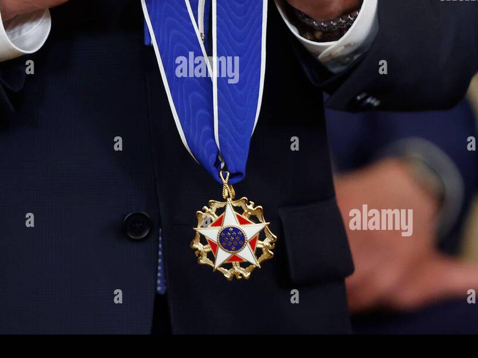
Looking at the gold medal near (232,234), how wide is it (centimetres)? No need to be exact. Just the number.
5
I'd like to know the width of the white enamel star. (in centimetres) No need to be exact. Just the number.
4
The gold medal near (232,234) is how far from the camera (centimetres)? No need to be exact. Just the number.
95
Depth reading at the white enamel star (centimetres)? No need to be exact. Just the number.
95
